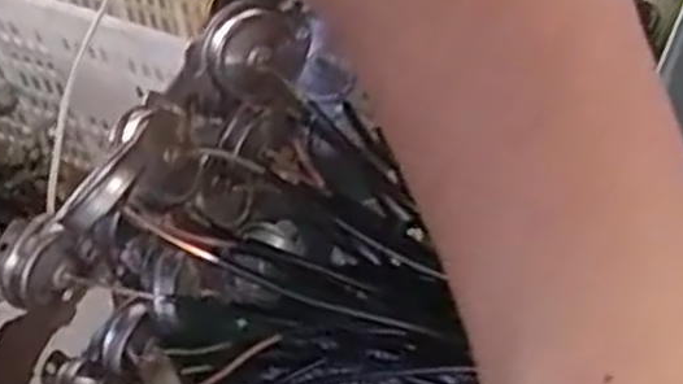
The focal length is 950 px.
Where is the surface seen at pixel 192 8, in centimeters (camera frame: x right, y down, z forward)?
(-16.4, -20.2, 106.2)

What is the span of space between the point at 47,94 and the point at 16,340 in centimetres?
77.6

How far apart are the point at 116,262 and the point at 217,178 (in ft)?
0.125

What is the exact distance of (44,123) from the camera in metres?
1.057

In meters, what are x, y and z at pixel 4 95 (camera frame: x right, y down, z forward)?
(-0.363, -0.103, 1.037)

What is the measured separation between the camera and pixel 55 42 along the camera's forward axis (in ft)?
3.143

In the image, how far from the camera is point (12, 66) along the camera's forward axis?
100.3cm

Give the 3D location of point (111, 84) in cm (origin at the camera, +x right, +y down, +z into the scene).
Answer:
(-22.9, -10.6, 95.4)

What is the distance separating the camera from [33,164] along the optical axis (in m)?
1.071

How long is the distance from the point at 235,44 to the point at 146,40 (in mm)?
682

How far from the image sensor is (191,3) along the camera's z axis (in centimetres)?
105.7

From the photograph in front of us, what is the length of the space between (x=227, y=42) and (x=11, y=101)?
0.860 metres

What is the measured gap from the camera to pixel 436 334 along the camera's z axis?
23.7 cm

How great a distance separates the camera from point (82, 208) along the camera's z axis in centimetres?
21.3

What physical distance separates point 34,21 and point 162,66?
14.3 centimetres

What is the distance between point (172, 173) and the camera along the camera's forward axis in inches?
9.39

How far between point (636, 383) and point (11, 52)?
93.8 cm

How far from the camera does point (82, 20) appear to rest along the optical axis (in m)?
0.926
